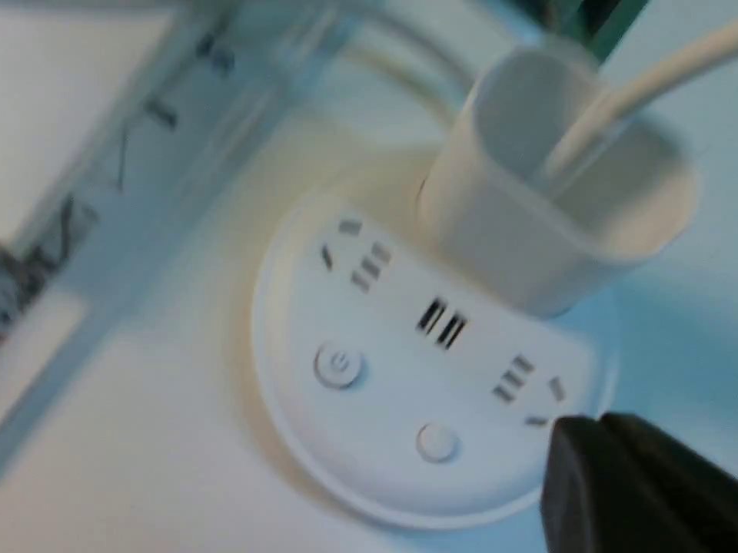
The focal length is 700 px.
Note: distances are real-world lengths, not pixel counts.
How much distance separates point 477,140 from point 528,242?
0.034 m

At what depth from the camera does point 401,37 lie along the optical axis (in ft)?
1.014

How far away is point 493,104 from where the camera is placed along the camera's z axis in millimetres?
205

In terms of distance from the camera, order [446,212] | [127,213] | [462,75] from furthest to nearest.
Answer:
1. [462,75]
2. [127,213]
3. [446,212]

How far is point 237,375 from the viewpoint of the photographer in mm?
264

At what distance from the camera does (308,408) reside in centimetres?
23.4

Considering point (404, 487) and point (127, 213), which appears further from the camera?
point (127, 213)

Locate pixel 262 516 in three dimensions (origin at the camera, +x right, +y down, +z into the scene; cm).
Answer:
(-3.9, 8.8, 25.3)

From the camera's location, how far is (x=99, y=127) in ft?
0.777

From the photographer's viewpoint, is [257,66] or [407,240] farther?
[257,66]

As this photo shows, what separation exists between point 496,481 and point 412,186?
0.109 m

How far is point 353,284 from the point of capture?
0.803 ft

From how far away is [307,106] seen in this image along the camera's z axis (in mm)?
296

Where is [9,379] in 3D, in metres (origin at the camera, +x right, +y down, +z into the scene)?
(-0.130, 0.037, 0.247)

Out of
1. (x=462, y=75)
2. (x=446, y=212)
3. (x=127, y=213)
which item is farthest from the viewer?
(x=462, y=75)

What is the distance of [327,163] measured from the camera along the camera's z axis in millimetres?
289

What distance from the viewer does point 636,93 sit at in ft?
0.589

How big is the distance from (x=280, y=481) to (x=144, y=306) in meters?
0.084

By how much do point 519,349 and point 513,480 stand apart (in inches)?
1.76

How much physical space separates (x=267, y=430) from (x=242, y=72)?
14.7 centimetres

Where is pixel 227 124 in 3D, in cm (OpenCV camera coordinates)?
(-5.8, -6.2, 28.5)

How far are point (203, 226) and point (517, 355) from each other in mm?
130

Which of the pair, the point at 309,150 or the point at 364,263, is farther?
the point at 309,150
